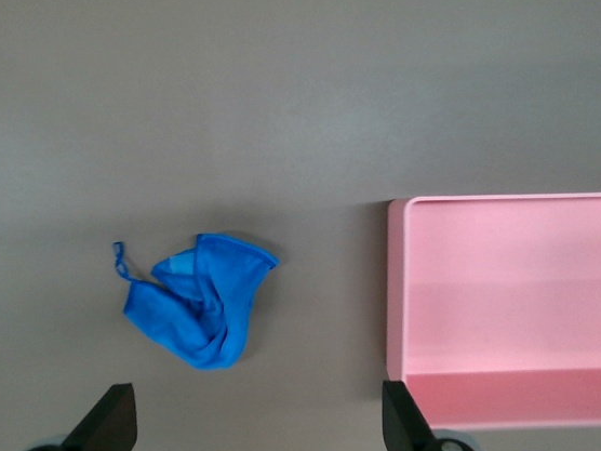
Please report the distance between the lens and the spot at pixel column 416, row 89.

47.6 centimetres.

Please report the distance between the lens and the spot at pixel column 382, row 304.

51.1 centimetres.

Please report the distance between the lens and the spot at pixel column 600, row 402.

47.3 centimetres.

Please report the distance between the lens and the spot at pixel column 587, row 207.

50.1 centimetres.

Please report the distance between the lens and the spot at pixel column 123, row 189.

48.0 centimetres.

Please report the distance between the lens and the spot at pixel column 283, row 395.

52.6 centimetres.

